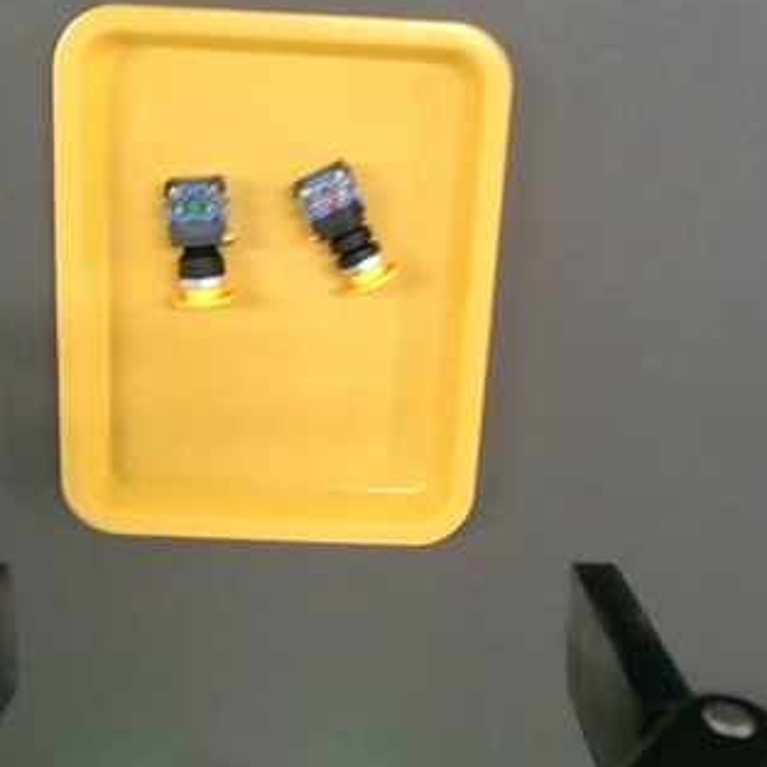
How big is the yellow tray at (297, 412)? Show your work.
Real size ≈ 33.5 cm
Edges: (262, 537), (285, 15)
Size in pixels = √((285 − 262)² + (537 − 15)²) = 523 px
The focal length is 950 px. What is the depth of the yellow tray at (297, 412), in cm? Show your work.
Distance from the camera = focal length × real size ÷ size in pixels = 950 × 33.5 ÷ 523 = 60.9 cm
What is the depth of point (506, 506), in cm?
65.0
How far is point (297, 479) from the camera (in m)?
0.644
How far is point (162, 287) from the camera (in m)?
0.610
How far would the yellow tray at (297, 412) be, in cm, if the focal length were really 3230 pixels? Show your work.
Distance from the camera = focal length × real size ÷ size in pixels = 3230 × 33.5 ÷ 523 = 206.9 cm
